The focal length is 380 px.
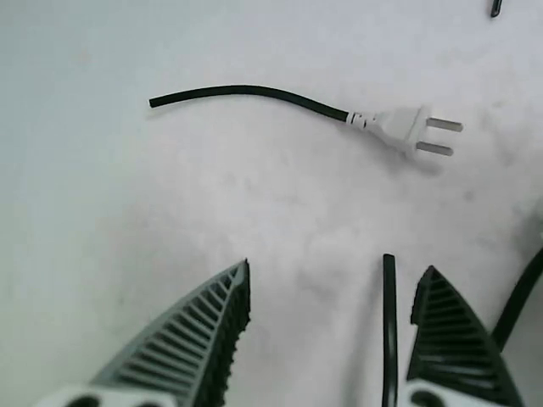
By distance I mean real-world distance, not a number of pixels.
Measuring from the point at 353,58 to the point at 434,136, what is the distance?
0.067m

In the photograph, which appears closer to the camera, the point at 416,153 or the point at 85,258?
the point at 416,153

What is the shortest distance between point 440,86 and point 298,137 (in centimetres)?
7.7

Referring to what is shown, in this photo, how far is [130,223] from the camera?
0.226 metres

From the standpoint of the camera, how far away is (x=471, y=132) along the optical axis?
0.182 meters

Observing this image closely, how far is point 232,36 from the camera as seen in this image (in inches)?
10.03

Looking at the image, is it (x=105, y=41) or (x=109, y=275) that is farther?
(x=105, y=41)

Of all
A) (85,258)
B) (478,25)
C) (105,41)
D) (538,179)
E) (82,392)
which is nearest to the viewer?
(82,392)

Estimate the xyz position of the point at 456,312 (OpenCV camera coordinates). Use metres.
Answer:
(0.048, 0.028, 0.099)

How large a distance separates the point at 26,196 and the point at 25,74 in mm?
119

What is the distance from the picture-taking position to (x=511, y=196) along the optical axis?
0.167m

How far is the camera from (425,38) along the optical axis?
0.208 meters

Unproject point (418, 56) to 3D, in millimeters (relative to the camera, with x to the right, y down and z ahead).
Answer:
(79, -79, 206)

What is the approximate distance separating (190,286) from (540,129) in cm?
18.3

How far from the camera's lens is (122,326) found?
204 mm

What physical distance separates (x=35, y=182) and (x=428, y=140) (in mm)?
252

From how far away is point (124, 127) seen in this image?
0.256m

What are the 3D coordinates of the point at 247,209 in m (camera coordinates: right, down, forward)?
(-0.013, 0.003, 0.206)

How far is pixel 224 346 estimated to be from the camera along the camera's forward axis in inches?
3.80

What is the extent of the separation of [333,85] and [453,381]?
6.71 inches

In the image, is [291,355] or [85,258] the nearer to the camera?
[291,355]

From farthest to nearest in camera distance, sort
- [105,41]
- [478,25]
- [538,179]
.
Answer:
1. [105,41]
2. [478,25]
3. [538,179]

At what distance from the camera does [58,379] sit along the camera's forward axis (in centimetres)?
20.5
